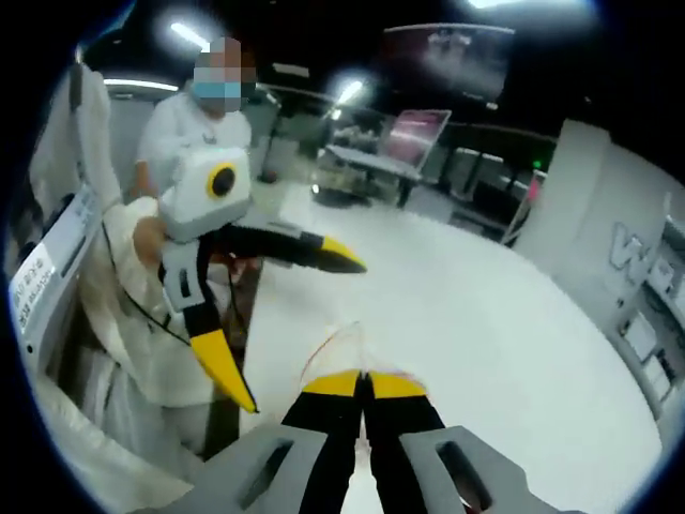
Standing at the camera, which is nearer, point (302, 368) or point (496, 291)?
point (302, 368)

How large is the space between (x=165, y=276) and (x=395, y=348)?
0.214 meters

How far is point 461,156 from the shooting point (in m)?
3.651

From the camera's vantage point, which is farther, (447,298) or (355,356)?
(447,298)

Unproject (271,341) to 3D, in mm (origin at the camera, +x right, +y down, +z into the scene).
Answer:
(-74, 64, 177)

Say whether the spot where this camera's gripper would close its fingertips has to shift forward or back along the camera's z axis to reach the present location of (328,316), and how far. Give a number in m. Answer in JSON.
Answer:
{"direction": "forward", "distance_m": 0.099}

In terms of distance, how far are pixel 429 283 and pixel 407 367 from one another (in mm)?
193

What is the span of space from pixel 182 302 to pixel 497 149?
4.319 m

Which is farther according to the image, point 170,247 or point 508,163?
point 508,163

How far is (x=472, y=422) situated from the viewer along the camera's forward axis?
153 mm

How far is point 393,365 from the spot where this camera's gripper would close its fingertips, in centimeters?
8.1

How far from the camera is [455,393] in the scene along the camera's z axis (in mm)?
182

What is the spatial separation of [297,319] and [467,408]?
0.188 metres

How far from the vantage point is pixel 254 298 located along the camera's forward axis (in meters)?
0.213

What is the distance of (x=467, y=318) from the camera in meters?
0.306

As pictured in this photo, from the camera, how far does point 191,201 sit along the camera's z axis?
12.2 cm

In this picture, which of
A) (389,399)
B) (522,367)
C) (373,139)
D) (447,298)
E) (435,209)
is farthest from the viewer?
(373,139)

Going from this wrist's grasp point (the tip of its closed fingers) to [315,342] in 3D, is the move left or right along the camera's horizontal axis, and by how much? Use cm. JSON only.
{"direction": "left", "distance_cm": 5.0}

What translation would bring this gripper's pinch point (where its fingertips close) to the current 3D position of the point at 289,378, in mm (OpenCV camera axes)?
(-64, 30, 25)

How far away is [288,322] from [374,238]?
0.953 feet

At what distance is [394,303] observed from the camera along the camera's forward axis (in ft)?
0.932

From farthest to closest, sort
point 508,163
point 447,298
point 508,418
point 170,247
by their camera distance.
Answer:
point 508,163 > point 447,298 > point 508,418 > point 170,247

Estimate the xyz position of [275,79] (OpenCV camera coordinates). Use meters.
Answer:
(-1.482, -3.353, 2.823)

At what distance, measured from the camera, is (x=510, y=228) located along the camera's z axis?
2270 millimetres

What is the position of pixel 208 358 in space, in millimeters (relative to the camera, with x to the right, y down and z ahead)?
(-90, 55, 106)

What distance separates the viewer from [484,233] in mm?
2325

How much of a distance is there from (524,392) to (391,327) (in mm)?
203
